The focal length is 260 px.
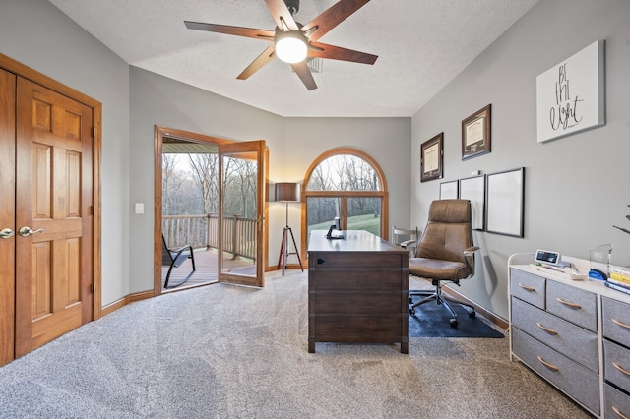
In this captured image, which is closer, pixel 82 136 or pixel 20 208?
pixel 20 208

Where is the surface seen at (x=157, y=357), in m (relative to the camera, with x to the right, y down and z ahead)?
(-1.18, 1.11, 1.98)

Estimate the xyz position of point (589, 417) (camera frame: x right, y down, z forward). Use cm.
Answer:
(146, 111, 140)

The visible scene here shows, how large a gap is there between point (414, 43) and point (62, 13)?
10.4 ft

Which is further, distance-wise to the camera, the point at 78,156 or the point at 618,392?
the point at 78,156

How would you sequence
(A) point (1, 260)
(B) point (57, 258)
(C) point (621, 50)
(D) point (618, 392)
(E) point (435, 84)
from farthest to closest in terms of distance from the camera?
1. (E) point (435, 84)
2. (B) point (57, 258)
3. (A) point (1, 260)
4. (C) point (621, 50)
5. (D) point (618, 392)

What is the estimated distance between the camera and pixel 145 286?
10.5 ft

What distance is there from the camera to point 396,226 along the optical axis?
476 cm

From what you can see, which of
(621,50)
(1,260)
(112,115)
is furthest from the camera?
(112,115)

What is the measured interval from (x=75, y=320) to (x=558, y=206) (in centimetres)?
415

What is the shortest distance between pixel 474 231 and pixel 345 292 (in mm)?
1894

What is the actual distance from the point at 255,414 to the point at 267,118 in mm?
4133

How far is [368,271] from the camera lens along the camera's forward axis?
6.55 feet

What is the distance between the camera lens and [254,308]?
116 inches

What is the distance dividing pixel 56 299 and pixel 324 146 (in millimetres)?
3979

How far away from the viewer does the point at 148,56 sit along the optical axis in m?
2.89

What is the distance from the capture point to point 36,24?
2.05m

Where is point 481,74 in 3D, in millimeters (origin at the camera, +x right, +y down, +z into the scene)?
(1779, -1443, 2809)

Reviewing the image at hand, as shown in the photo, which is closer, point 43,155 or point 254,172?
point 43,155

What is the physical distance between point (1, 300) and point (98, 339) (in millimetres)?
702

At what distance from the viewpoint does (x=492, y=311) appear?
2617 millimetres

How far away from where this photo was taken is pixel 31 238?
81.4 inches

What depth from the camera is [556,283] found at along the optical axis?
155cm
